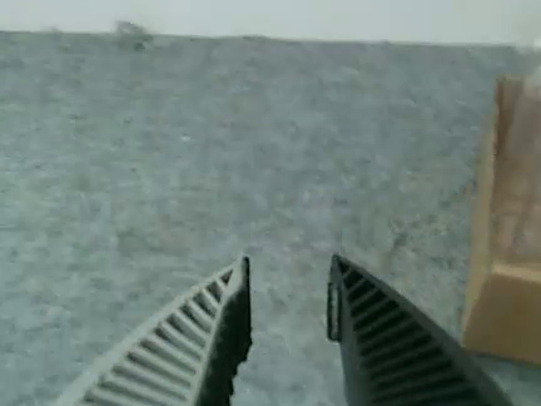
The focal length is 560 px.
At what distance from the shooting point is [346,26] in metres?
0.416

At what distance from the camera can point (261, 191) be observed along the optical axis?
0.976ft

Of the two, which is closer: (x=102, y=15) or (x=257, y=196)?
(x=257, y=196)

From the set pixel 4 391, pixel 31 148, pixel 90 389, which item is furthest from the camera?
pixel 31 148

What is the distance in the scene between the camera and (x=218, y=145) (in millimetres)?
327

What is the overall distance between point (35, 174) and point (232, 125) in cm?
11.2

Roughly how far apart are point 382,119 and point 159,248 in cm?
15.0

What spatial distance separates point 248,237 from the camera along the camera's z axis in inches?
10.85

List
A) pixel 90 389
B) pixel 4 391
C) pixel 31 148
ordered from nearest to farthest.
1. pixel 90 389
2. pixel 4 391
3. pixel 31 148

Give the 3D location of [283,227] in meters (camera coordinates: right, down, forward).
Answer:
(0.007, 0.012, 0.278)

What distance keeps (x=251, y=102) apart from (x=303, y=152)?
0.059 m

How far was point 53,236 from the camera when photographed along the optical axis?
0.288 meters

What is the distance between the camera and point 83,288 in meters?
0.263

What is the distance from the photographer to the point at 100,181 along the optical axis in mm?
313

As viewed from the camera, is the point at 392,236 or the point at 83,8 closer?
the point at 392,236

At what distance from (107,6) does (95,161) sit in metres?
0.167

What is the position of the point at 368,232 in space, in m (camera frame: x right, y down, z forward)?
(0.047, 0.014, 0.269)

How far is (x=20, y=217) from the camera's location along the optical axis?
0.981 feet

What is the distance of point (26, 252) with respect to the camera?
0.924 ft

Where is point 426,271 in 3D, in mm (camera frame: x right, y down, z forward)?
(70, 31, 250)

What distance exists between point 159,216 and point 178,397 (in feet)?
0.692

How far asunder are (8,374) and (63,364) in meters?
0.022

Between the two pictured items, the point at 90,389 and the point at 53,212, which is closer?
the point at 90,389
